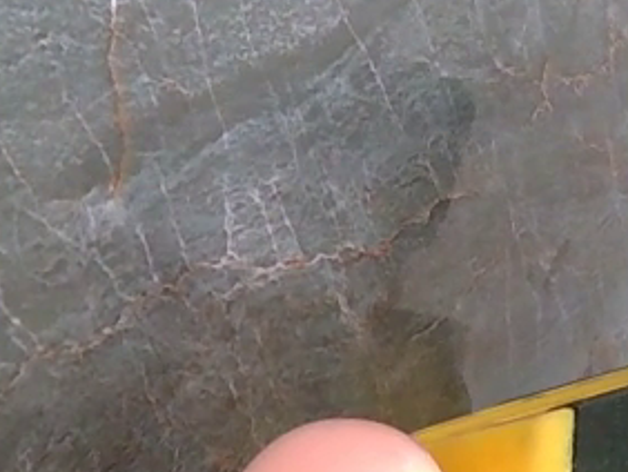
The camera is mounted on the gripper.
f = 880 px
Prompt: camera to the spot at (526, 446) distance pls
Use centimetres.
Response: Approximately 11.4 cm.

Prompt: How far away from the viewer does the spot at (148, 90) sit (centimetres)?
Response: Depth: 11.9 cm.

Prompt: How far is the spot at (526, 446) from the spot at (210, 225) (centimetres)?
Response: That's roughly 5.3 cm.

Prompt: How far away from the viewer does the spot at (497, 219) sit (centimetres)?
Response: I'd estimate 18.0 cm.

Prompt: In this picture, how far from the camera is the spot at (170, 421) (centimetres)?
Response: I'd estimate 12.1 cm.

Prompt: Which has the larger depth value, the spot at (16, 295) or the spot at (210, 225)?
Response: That would be the spot at (210, 225).

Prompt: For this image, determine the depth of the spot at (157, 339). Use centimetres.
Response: About 11.9 cm from the camera.

